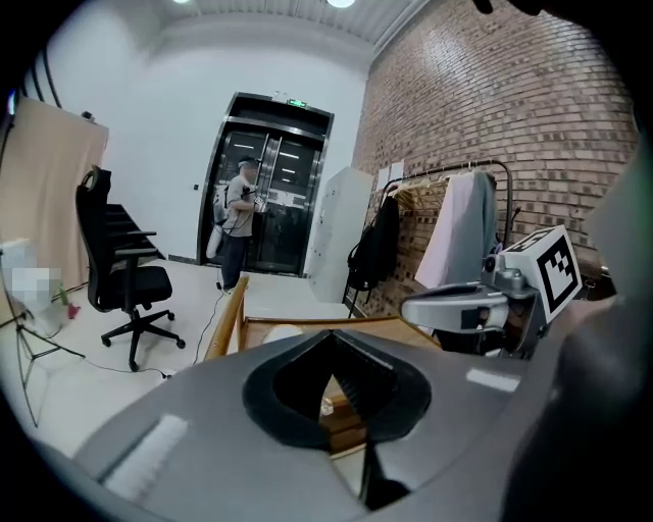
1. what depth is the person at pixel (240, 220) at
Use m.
The depth is 1.55 metres.
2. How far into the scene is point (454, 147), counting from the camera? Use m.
0.83 metres.
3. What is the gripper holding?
Nothing visible
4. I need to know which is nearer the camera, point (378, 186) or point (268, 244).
Point (378, 186), by the look of it.
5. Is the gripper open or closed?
The gripper's state isn't clear from this view.
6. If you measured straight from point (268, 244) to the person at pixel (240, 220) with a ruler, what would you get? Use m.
That's roughly 1.21 metres.
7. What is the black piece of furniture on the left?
An office chair
